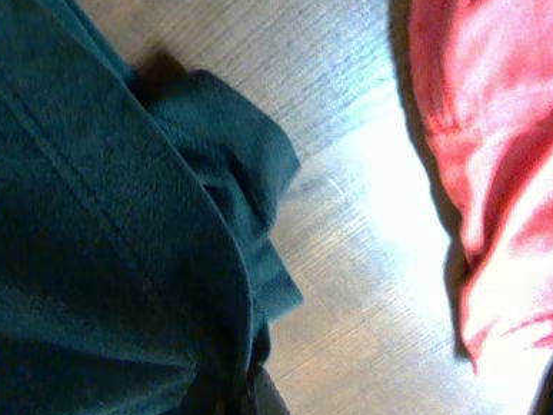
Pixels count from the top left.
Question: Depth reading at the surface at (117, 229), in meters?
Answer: 0.148

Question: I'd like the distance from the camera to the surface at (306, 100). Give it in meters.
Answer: 0.174

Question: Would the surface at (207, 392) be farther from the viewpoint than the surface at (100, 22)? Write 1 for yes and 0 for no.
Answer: 0

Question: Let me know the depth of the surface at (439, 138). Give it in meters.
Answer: 0.183

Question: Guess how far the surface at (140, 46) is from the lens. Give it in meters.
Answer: 0.151

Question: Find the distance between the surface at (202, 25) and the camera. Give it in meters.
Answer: 0.154

